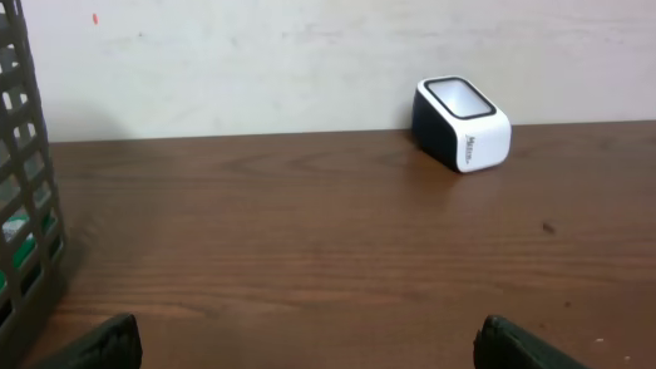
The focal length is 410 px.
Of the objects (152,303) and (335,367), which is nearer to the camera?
(335,367)

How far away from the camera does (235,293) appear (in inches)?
12.86

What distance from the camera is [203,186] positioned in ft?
1.537

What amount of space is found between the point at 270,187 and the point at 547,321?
29.8 centimetres

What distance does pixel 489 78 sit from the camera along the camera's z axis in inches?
24.00

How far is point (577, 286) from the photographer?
1.146 feet

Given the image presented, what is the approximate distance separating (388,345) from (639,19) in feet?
2.009

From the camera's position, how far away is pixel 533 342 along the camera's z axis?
79 millimetres

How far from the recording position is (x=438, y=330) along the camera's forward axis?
0.994 feet

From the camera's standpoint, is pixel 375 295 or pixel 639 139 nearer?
pixel 375 295

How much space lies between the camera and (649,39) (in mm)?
619

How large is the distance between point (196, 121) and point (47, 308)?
0.331 meters

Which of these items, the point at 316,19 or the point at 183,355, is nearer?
the point at 183,355

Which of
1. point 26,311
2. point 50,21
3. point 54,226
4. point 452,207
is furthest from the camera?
point 50,21

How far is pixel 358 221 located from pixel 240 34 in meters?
0.292

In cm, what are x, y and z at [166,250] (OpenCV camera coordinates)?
(-15.0, 6.1, 36.9)

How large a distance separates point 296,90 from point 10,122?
373 millimetres

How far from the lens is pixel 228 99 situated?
1.848 feet

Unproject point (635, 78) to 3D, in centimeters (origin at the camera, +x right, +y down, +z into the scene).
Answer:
(47.0, -16.2, 64.8)

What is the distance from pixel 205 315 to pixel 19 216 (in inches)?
5.88

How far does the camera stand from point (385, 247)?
1.257ft

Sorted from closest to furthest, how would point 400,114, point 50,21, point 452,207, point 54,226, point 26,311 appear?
point 26,311 → point 54,226 → point 452,207 → point 50,21 → point 400,114

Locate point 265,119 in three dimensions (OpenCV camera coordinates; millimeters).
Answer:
(-91, -93, 587)
